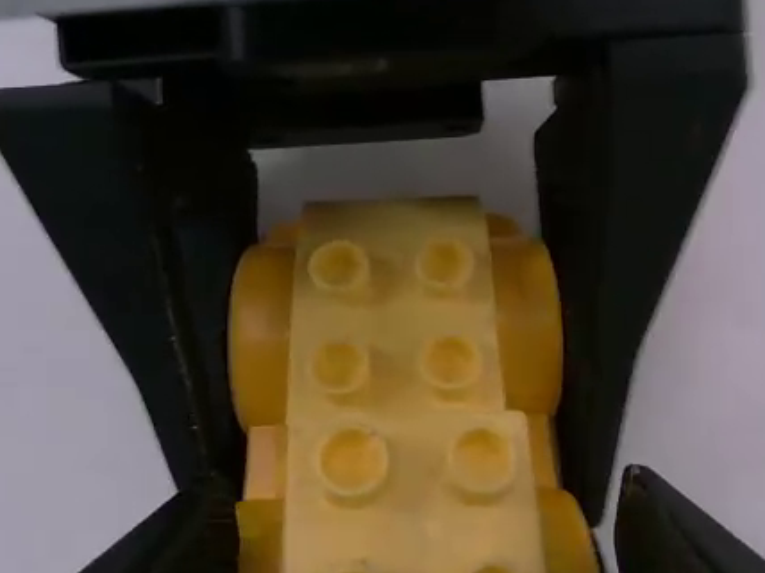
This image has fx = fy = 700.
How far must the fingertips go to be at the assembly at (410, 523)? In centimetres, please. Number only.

0.9

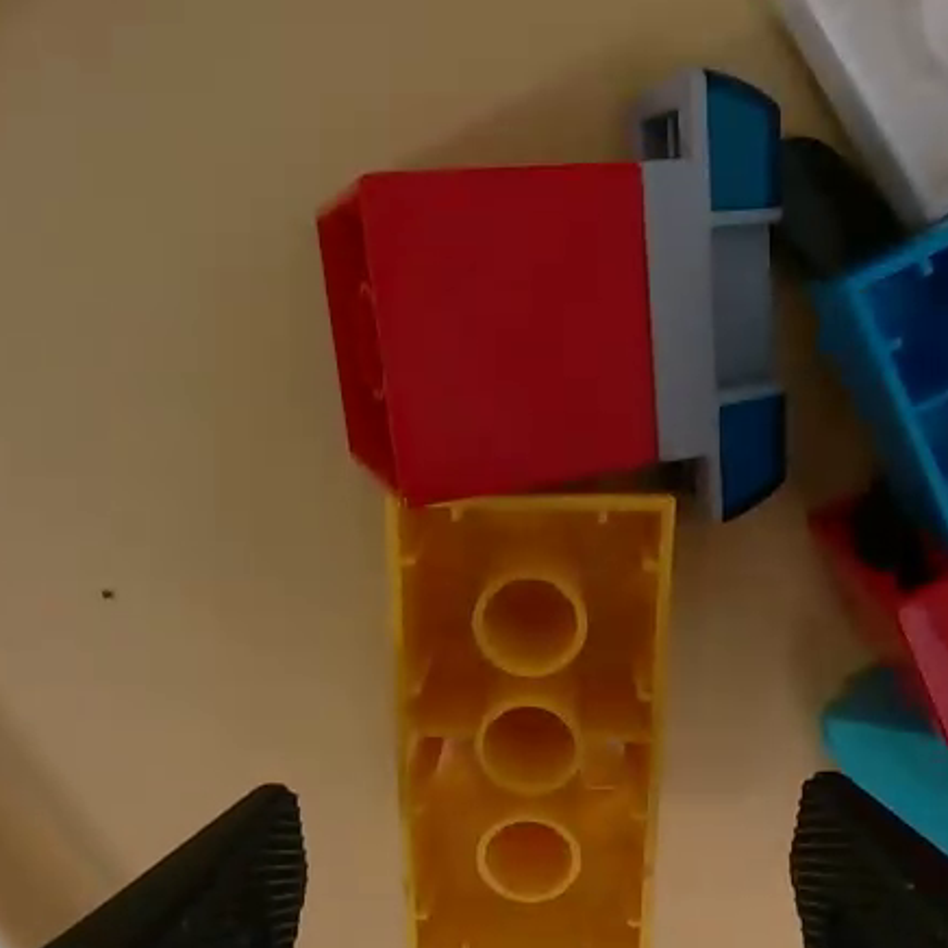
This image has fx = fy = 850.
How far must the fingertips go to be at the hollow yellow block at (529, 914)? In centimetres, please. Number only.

3.2

